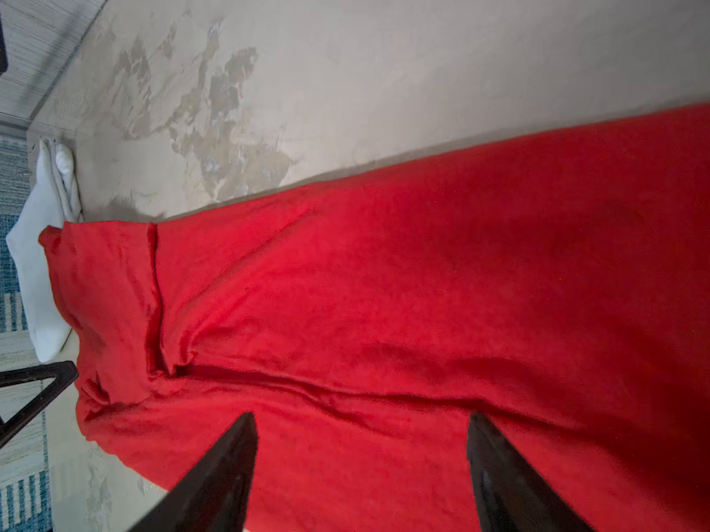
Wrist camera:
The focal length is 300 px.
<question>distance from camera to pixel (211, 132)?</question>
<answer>24.9 cm</answer>
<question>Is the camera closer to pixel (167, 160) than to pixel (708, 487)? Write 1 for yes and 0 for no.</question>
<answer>0</answer>
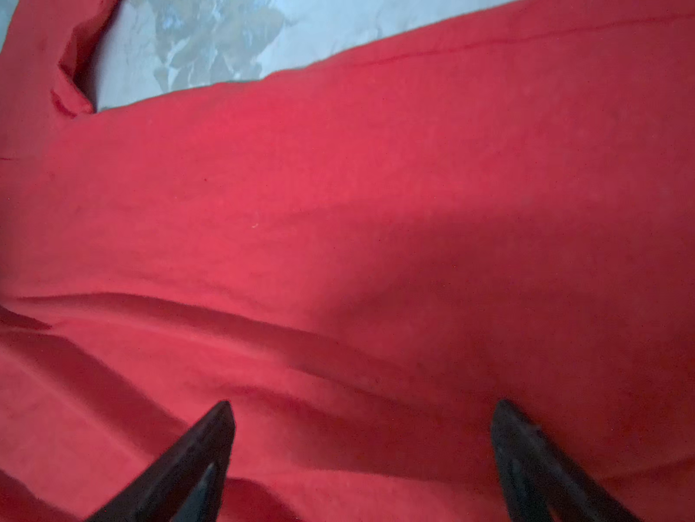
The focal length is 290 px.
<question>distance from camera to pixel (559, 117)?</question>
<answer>9.2 cm</answer>
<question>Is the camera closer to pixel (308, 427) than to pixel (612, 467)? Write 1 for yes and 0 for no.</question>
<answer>0</answer>
